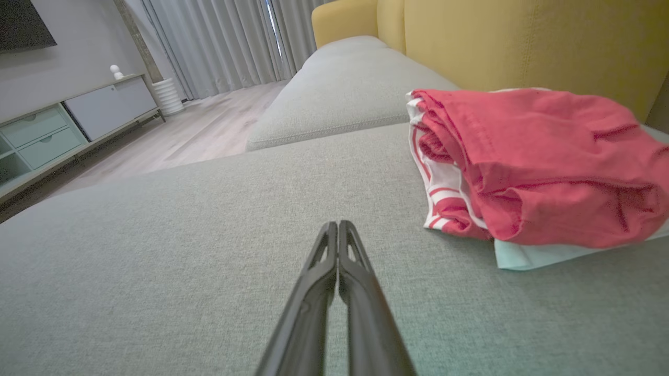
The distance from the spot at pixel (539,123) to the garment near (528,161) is 3.9 centimetres.
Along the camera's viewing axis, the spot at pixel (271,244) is 21.1 centimetres out.
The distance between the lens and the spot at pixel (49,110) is 164.3 centimetres.
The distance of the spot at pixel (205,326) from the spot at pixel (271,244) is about 7.3 centimetres.
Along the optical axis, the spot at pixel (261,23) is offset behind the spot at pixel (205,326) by 290.7 centimetres.
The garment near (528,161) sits 14.7 centimetres from the camera.
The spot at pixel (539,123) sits 16.3 centimetres from the camera.
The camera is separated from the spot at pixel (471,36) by 59.1 centimetres.
